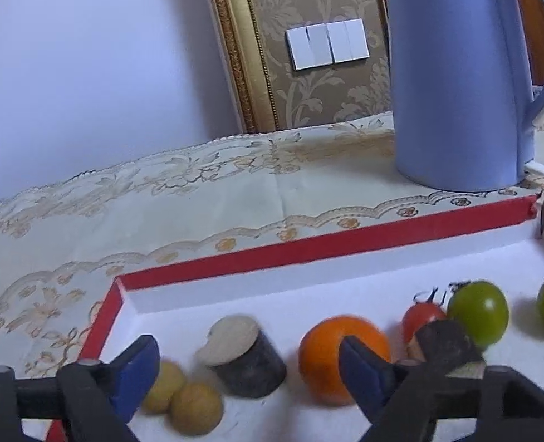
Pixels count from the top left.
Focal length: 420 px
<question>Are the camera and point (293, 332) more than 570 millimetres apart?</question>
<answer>nope</answer>
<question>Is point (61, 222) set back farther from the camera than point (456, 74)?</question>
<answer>yep</answer>
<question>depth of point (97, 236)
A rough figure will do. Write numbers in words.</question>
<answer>four hundred sixteen millimetres</answer>
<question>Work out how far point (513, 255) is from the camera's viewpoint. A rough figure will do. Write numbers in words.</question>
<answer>two hundred fifty-five millimetres</answer>
